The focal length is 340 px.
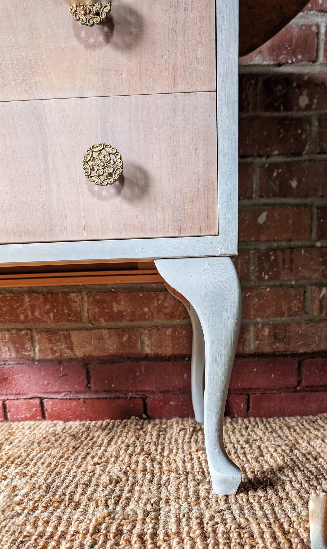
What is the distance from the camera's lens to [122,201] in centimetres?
45

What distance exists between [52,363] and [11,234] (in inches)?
20.2

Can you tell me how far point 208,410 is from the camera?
1.65 feet

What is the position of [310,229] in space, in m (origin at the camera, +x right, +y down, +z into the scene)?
(0.36, -0.11, 0.84)

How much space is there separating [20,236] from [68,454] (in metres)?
0.46

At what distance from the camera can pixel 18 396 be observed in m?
0.89

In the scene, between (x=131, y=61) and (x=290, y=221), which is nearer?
(x=131, y=61)

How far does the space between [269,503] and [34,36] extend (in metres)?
0.70

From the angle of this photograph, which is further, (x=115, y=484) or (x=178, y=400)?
(x=178, y=400)

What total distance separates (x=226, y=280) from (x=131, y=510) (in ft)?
1.19

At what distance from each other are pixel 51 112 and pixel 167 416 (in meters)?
0.75

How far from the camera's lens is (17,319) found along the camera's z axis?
2.86 feet

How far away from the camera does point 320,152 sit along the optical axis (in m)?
0.82

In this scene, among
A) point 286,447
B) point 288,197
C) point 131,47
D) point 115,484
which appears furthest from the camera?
point 288,197

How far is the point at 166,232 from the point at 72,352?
55cm

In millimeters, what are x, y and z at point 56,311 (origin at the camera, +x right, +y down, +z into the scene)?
(-273, 94, 870)

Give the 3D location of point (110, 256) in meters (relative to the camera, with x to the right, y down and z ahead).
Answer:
(-0.07, -0.02, 0.46)

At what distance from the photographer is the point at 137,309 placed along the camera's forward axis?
0.87 m

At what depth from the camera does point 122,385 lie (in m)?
0.88

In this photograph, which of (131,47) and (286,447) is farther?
(286,447)

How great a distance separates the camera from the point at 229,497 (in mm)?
512

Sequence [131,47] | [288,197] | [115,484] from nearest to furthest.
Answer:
[131,47] < [115,484] < [288,197]

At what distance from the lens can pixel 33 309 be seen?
34.2 inches
